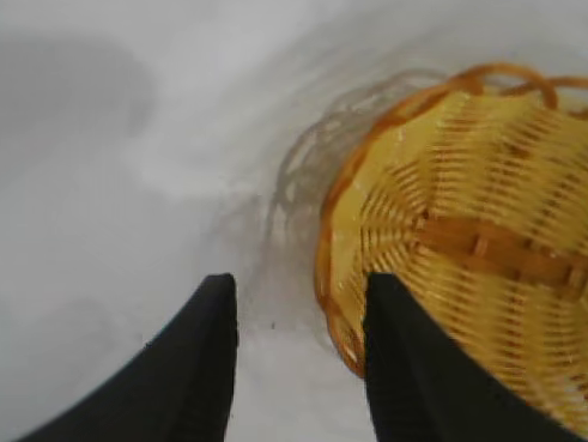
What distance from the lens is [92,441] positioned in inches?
2.75

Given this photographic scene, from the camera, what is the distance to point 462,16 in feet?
0.815

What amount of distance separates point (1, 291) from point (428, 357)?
0.184 m

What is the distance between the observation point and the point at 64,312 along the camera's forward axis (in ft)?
0.760

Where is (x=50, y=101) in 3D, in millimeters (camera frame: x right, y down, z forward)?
(-87, -43, 223)

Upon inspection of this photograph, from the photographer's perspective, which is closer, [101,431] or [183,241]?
[101,431]

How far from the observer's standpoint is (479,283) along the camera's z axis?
0.225 m

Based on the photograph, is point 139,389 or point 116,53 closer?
point 139,389

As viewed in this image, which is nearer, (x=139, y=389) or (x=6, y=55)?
(x=139, y=389)

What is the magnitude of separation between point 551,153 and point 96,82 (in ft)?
0.550

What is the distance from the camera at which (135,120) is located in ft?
0.753

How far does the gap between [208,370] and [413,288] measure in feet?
0.457

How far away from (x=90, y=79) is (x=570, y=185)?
0.179 metres

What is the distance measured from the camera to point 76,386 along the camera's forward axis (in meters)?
0.236

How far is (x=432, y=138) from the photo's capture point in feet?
0.706

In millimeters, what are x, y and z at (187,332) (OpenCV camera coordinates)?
(-16, 17, 97)

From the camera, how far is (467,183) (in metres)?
0.220

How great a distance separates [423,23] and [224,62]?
0.083 metres

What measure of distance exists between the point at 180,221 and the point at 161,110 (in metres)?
0.042

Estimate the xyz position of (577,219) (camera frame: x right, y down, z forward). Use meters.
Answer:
(0.104, -0.001, 0.226)

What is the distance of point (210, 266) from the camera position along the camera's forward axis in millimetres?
241
